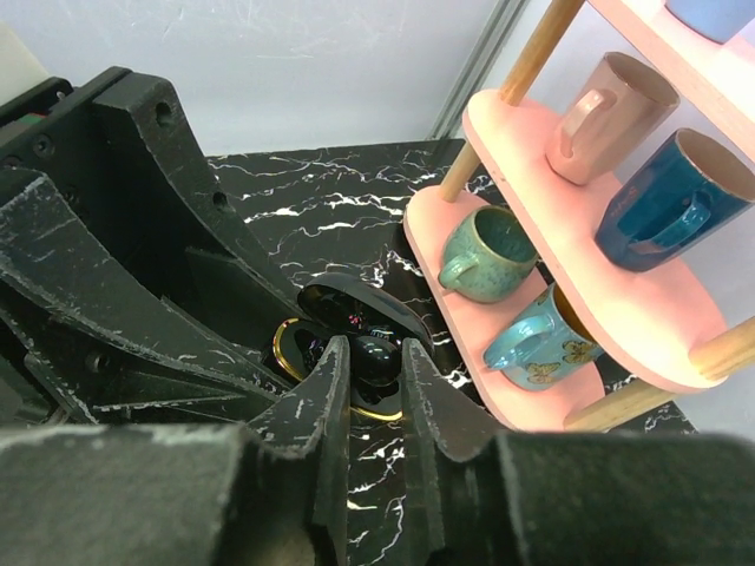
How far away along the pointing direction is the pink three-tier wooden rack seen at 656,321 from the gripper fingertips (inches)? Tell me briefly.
6.2 inches along the approach axis.
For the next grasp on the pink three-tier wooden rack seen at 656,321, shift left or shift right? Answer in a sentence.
I'd say right.
